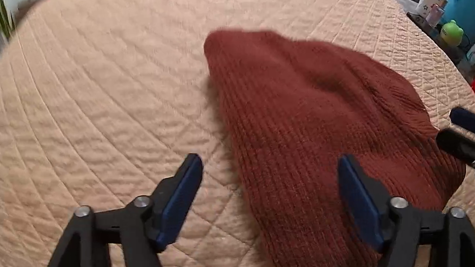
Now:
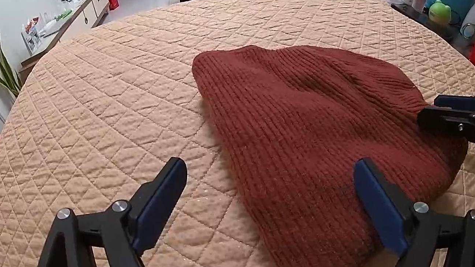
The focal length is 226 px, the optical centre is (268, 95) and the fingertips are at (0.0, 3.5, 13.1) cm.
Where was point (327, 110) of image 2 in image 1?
[345, 119]
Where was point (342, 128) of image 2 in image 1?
[357, 141]
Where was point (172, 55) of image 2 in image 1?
[181, 21]
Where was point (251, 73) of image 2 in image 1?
[273, 61]
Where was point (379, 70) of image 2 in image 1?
[396, 84]
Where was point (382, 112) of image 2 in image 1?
[395, 128]
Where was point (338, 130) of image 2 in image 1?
[352, 142]
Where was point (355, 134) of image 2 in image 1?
[368, 148]
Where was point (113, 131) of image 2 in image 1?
[108, 99]
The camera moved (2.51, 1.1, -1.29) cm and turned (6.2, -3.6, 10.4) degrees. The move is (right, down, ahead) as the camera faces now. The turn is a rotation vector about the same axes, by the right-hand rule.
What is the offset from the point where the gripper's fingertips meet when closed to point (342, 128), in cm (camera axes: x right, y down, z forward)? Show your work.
Same point in image 1: (357, 141)
Lens distortion: too large to triangulate
Depth ≈ 14.7 cm
Right of the camera ≈ 5.0 cm
Down from the camera ≈ 2.2 cm
From the fingertips = (right, down, depth) − fingertips = (5.0, 2.2, 14.7) − (0.0, 3.5, 13.1) = (5.0, -1.3, 1.6) cm
Between the fingers? no
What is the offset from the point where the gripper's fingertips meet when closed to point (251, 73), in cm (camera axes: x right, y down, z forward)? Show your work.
Same point in image 1: (273, 61)
Lens distortion: small
Without the rotation = (273, 61) rotated by (-6.2, 3.6, -10.4) degrees = (283, 84)
Disparity in x = 283 − 251 = 32 px
Pixels from centre = 283 − 268 = 15 px
Depth = (focal length × move right − pixels from centre × move ahead) ÷ disparity = (226 × 2.51 − 15 × (-1.29)) ÷ 32 = (567.26 − (-19.35)) ÷ 32 = 586.61 ÷ 32 = 18.3 cm
Right of the camera = (x − centre x) × depth ÷ focal length = (251 − 268) × 18.3 ÷ 226 = -1.4 cm
Down from the camera = (y − centre y) × depth ÷ focal length = (73 − 95) × 18.3 ÷ 226 = -1.8 cm
From the fingertips = (right, down, depth) − fingertips = (-1.4, -1.8, 18.3) − (0.0, 3.5, 13.1) = (-1.4, -5.3, 5.2) cm
Between the fingers? no
